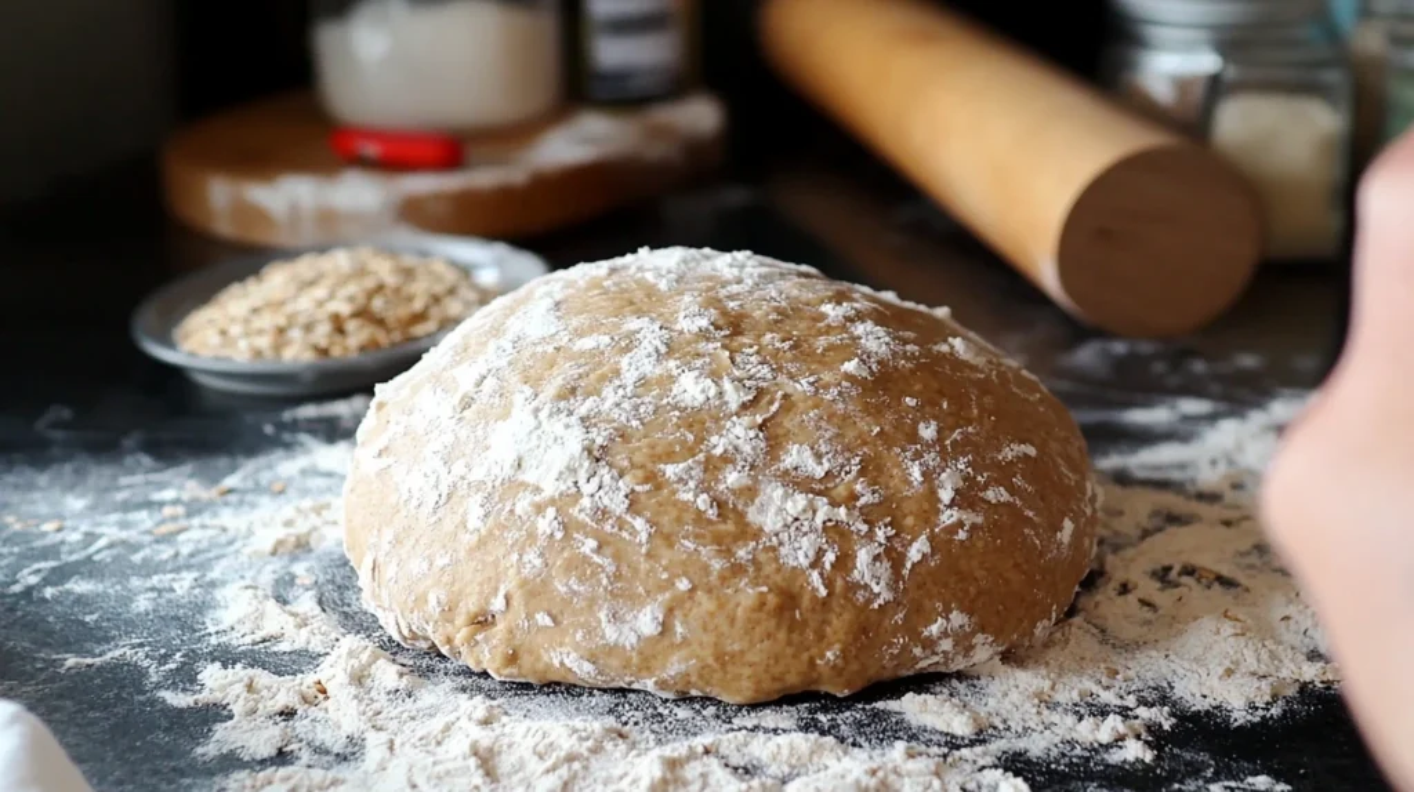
Ranking pixel (x=192, y=483) and pixel (x=616, y=181) by distance from the camera, which comes out farther? Pixel (x=616, y=181)
Depth estimate for the metal bowl, please. Answer in cm. 82.1 cm
Between the metal bowl at (x=330, y=370) and the bread dough ball at (x=718, y=486), how far is it, in cm? 23.6 cm
Given the red handled utensil and pixel (x=20, y=444), return the one farther from the camera. The red handled utensil
What depth does the camera see the bread dough ball at, in cm? 63.8 cm
Distance of the red handled utensil at (x=398, y=148) relative to the wooden surface at (x=472, y=199), in cm? 4.6 cm
